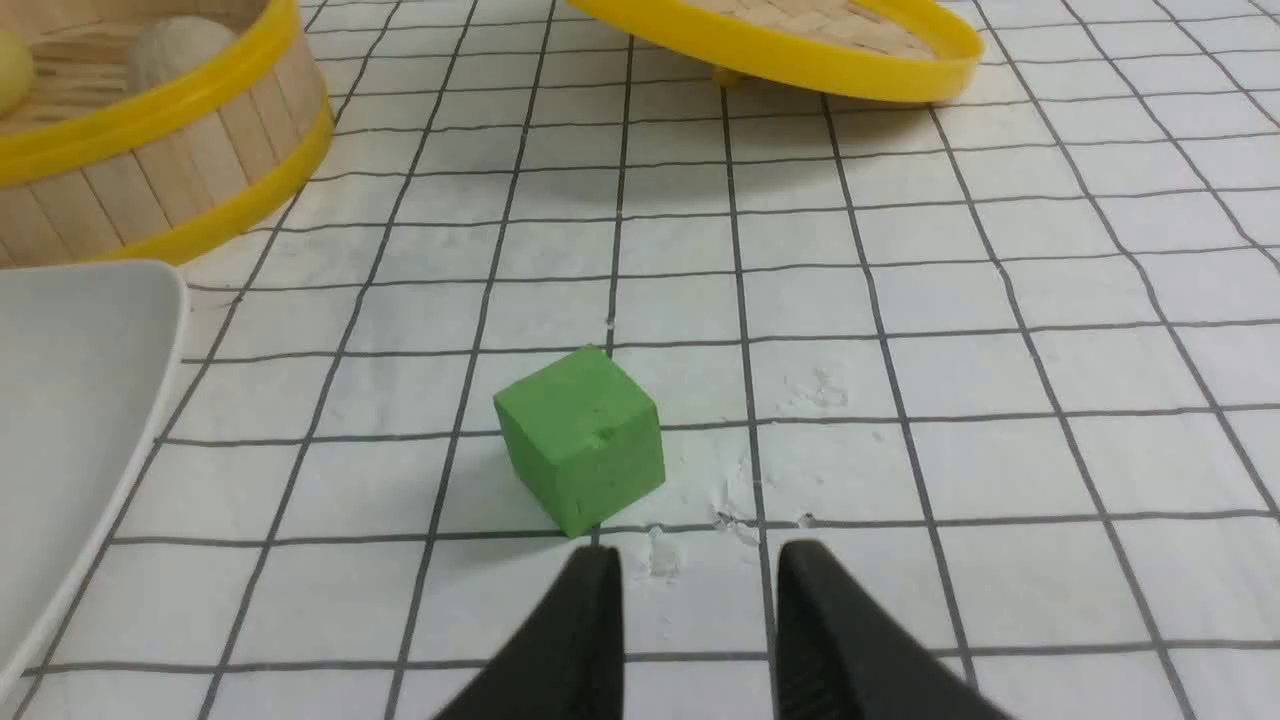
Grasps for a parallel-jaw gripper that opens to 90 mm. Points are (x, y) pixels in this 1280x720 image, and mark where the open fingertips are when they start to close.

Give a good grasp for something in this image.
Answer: [[501, 511], [662, 420]]

